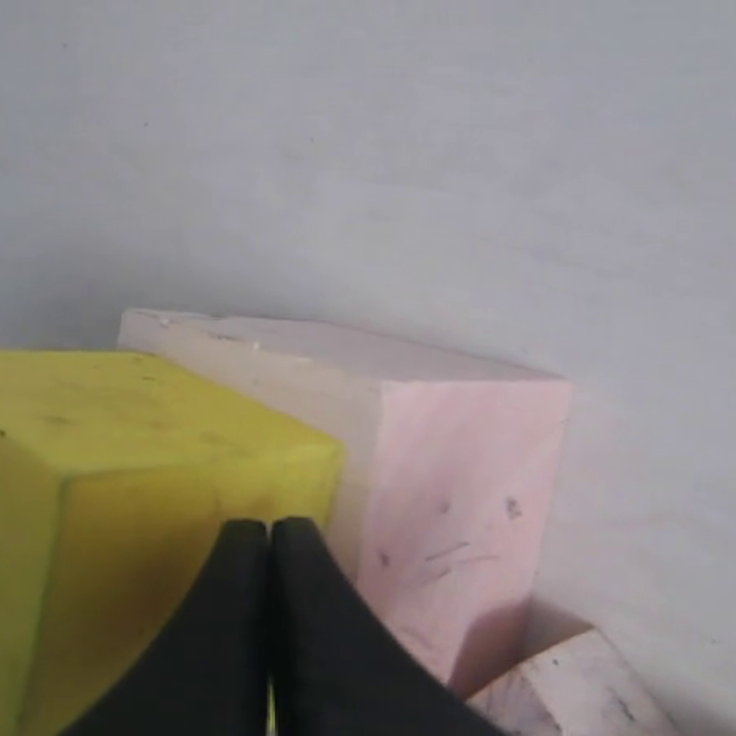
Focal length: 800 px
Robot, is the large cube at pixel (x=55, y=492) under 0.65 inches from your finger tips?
No
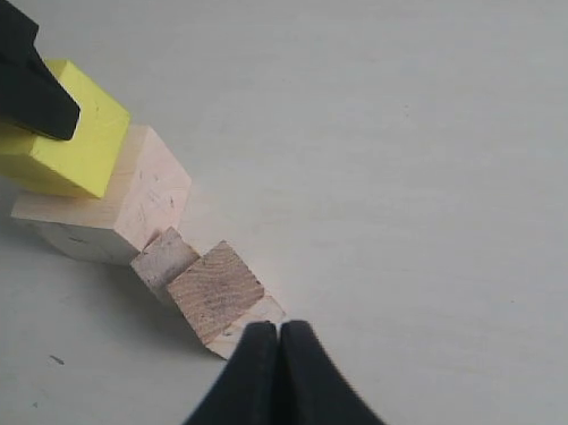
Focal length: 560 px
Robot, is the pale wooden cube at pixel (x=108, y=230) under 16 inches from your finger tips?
Yes
